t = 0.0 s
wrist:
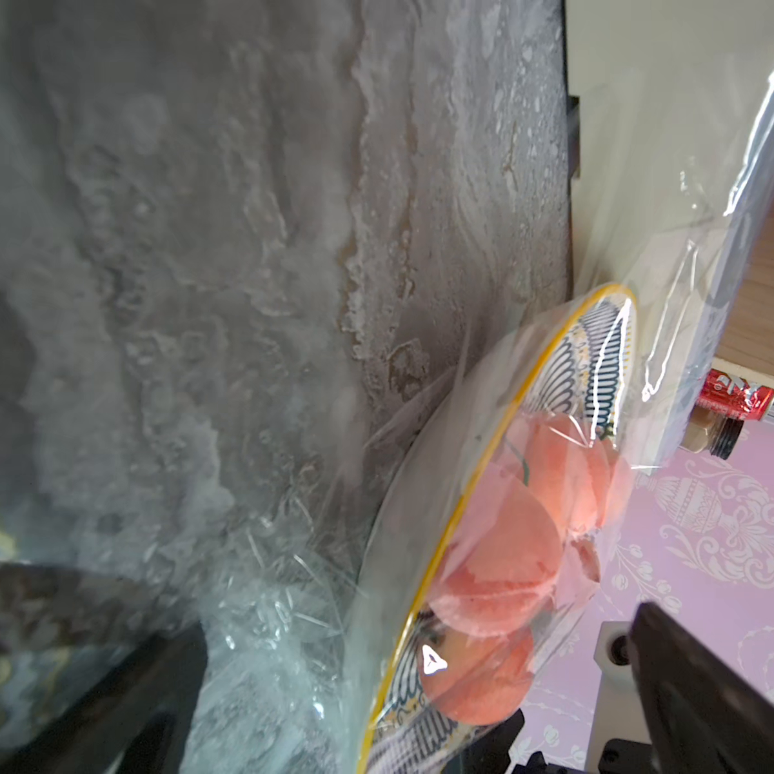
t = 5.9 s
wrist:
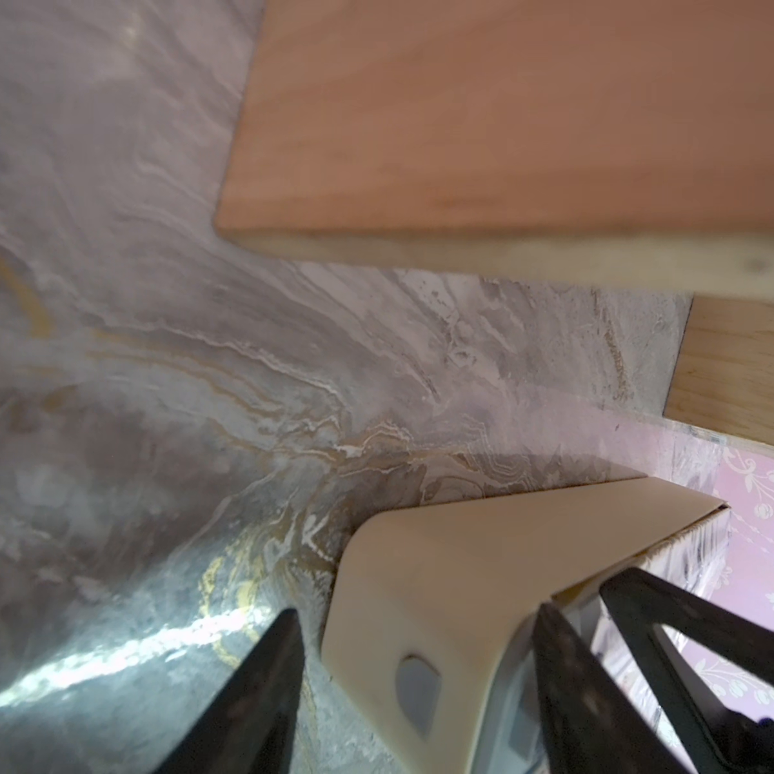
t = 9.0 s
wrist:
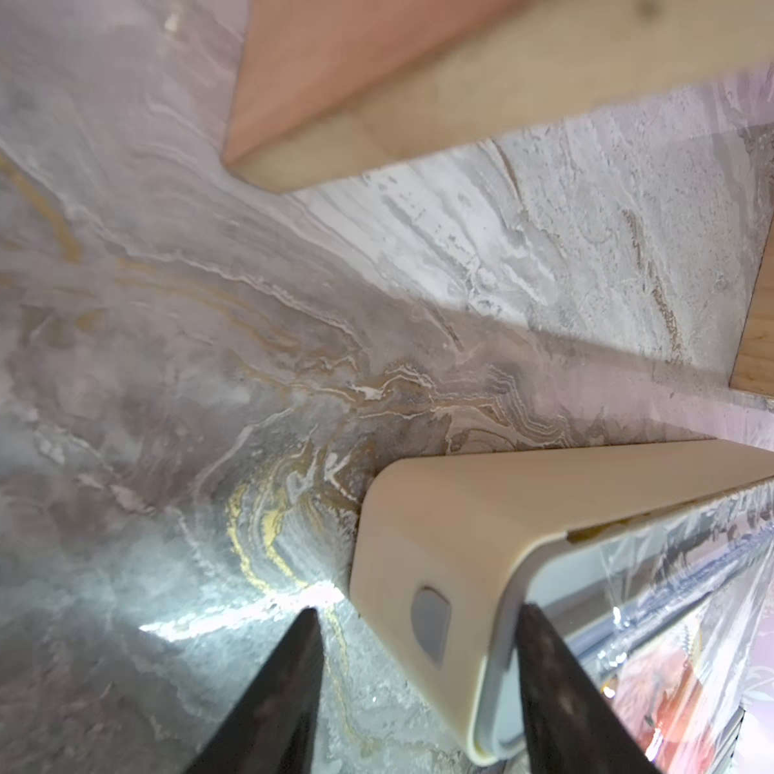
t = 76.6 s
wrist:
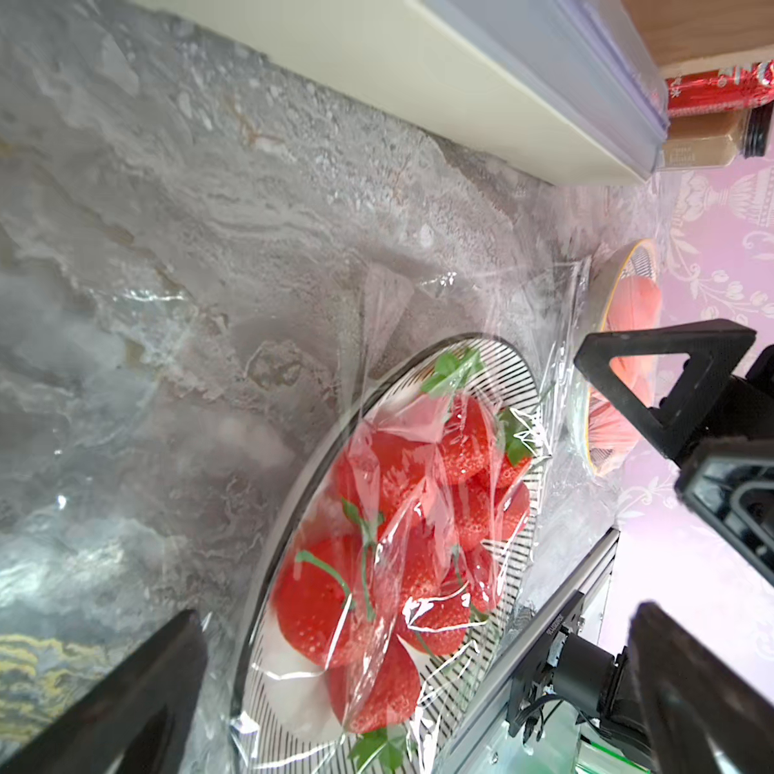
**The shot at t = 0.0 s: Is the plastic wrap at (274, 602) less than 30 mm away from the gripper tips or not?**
no

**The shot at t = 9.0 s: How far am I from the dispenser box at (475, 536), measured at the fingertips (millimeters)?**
about 22 mm

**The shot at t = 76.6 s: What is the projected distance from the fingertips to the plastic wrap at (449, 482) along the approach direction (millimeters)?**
about 84 mm

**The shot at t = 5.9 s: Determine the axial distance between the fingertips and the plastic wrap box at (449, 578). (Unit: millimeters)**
about 16 mm

